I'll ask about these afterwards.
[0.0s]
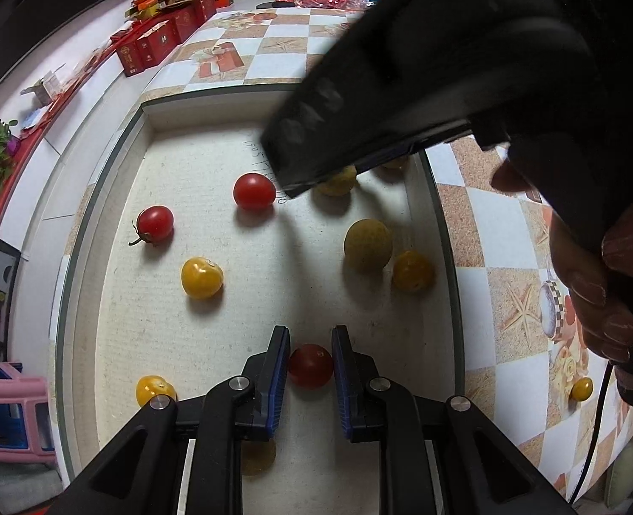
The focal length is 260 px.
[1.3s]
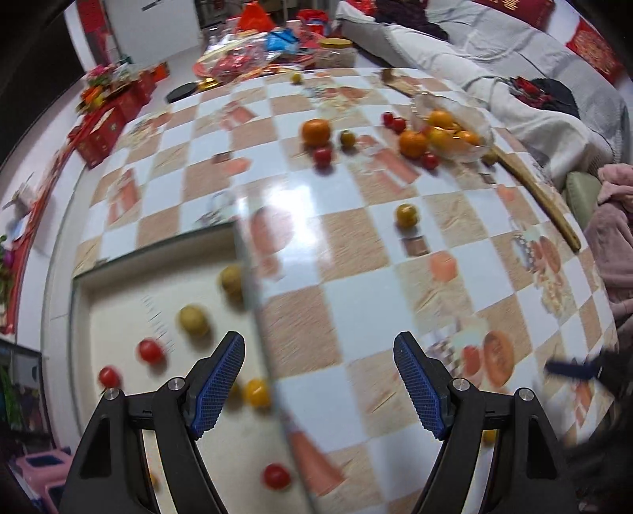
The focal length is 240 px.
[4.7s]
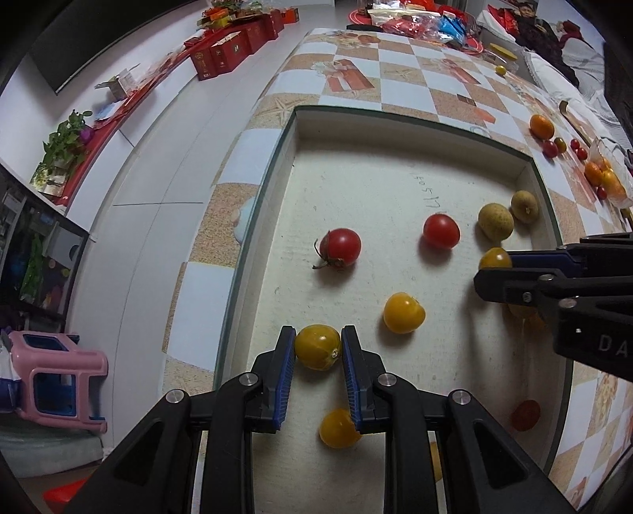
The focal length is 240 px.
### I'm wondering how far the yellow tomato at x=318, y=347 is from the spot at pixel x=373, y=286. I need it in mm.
About 52 mm

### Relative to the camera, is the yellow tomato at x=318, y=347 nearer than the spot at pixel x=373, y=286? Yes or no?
Yes

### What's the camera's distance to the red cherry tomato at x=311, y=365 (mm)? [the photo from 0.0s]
About 105 mm

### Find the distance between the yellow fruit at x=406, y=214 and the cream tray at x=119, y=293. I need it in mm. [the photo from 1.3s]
About 296 mm

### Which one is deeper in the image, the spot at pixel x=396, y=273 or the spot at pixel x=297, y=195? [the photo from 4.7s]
The spot at pixel x=297, y=195

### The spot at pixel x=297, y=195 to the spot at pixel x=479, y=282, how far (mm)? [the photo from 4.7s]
About 129 mm

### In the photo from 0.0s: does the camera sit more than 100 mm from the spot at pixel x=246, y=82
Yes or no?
Yes

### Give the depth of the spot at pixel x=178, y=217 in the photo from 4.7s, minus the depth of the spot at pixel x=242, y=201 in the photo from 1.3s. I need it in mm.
632 mm

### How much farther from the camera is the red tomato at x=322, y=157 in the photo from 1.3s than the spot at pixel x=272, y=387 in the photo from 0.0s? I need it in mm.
164 mm

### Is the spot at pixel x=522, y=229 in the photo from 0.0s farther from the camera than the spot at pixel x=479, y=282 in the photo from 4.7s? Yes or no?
Yes

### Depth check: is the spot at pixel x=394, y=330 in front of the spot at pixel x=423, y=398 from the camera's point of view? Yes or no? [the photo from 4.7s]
No

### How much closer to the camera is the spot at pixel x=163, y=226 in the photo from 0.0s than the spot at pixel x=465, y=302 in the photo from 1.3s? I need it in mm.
58 mm

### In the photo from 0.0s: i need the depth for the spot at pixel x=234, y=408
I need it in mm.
About 65 mm

